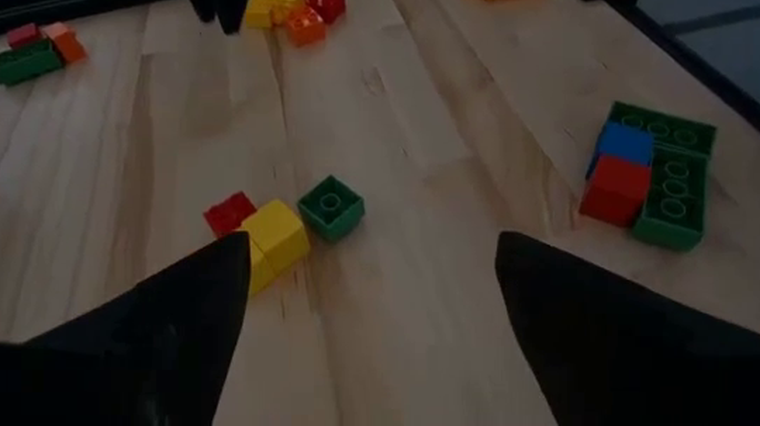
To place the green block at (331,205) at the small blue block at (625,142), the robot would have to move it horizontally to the right in the image.
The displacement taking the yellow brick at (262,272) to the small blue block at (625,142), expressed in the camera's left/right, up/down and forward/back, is 235 millimeters to the right, 81 millimeters up and 13 millimeters forward.
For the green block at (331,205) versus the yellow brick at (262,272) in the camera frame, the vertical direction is up.
